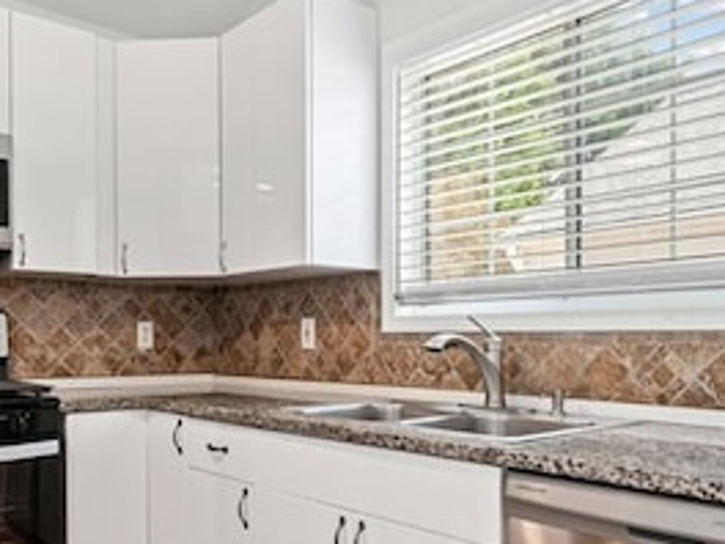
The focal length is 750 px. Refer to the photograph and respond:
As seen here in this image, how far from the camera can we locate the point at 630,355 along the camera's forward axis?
6.33 feet

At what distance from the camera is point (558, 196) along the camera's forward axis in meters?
2.18

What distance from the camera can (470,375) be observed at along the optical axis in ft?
7.68

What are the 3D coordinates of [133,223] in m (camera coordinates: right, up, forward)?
(-0.89, 0.17, 2.90)

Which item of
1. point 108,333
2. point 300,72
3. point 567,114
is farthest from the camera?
point 108,333

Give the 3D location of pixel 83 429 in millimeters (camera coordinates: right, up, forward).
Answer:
(-952, -545, 2478)

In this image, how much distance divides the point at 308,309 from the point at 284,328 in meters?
0.18

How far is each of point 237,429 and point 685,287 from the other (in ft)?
4.22

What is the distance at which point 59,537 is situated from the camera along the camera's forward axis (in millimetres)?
2332

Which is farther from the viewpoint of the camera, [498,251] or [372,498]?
[498,251]

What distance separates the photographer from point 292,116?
2589 millimetres

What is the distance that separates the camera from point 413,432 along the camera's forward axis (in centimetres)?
169

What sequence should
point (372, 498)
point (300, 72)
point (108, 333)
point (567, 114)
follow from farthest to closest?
1. point (108, 333)
2. point (300, 72)
3. point (567, 114)
4. point (372, 498)

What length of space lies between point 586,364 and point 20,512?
5.84 feet

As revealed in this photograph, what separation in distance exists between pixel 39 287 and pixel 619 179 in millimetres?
2211

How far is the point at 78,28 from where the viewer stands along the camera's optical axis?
2981 mm

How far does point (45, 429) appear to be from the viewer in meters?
2.33

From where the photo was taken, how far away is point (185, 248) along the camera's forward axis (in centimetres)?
289

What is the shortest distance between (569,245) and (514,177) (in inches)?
11.5

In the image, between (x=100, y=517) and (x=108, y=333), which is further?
(x=108, y=333)

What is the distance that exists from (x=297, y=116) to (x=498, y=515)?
62.1 inches

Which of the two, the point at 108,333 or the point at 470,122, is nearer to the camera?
the point at 470,122

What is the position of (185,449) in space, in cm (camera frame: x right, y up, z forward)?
(-59, -60, 243)
